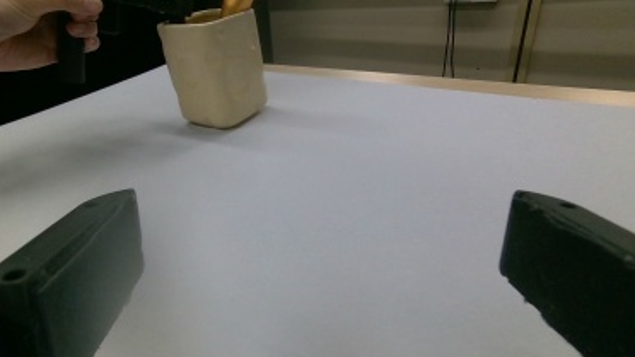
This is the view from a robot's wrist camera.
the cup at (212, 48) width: 0.097 m.
